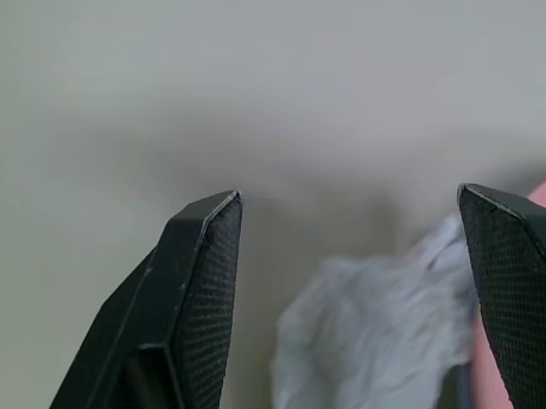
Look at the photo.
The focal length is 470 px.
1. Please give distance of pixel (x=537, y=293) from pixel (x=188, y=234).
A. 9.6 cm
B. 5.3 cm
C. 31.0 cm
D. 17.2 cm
B.
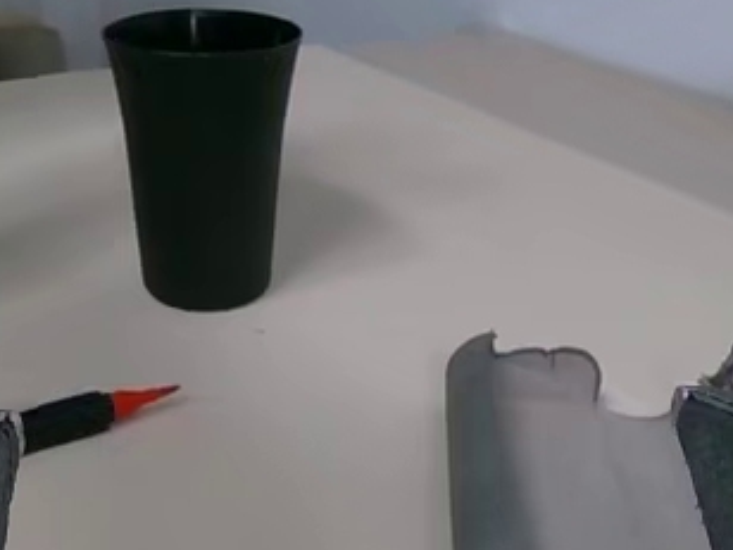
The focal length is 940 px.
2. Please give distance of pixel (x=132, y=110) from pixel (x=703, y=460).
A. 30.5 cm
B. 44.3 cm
A.
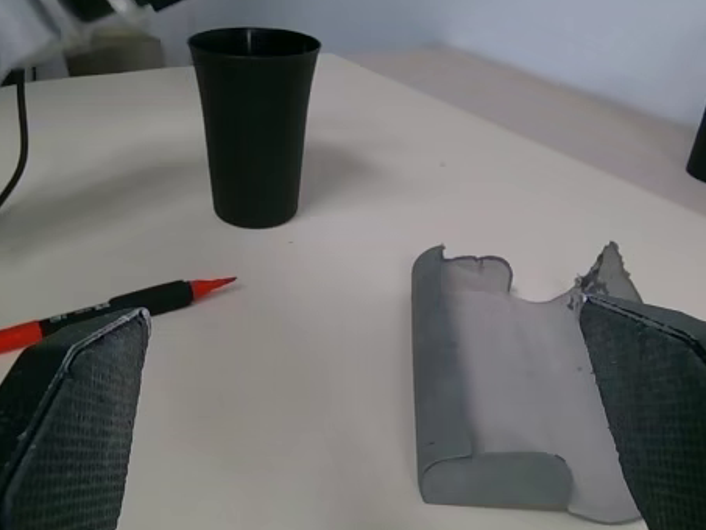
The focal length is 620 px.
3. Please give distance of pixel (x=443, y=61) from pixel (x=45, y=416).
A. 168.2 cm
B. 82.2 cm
B.
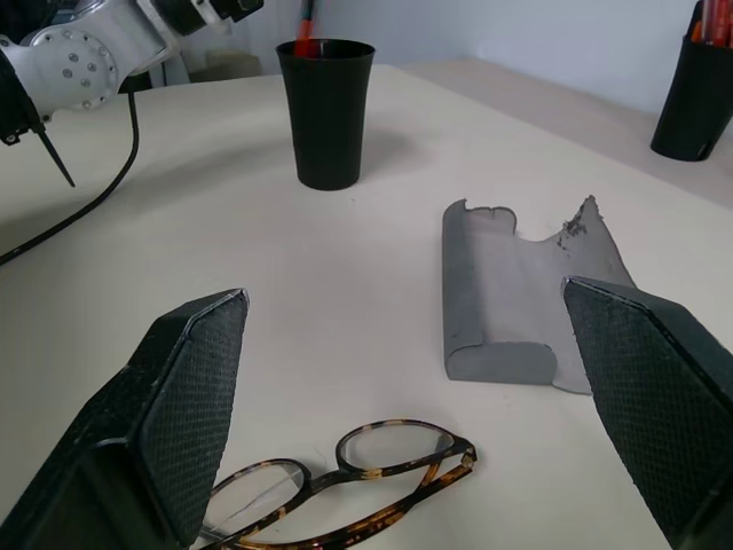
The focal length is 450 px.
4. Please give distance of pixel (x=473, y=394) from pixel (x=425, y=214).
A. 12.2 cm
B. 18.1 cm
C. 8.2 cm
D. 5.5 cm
B.
